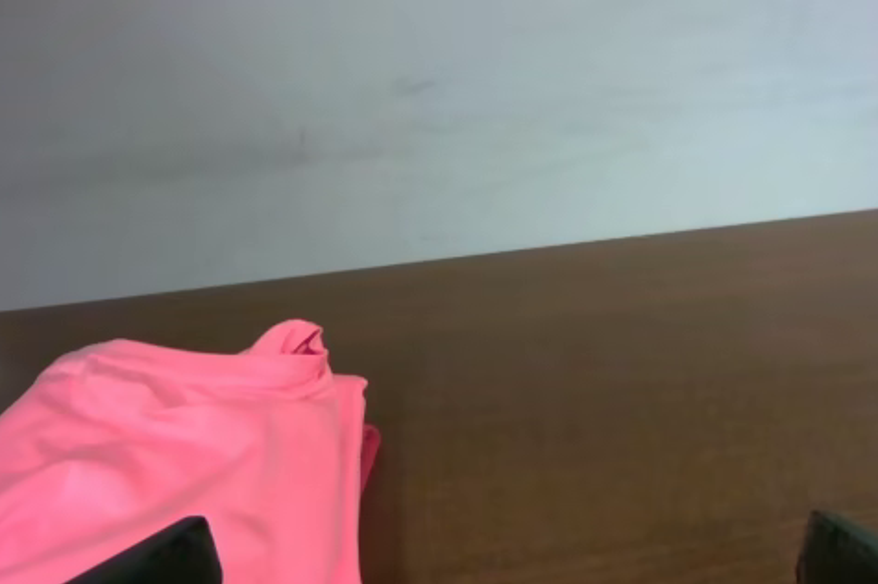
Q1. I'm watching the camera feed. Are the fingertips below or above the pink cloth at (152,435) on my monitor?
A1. Below

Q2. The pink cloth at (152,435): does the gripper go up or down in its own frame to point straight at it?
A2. Down

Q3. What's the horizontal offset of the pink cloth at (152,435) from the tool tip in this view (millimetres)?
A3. 171 millimetres to the left

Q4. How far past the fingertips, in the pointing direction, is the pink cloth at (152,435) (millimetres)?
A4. Around 161 millimetres

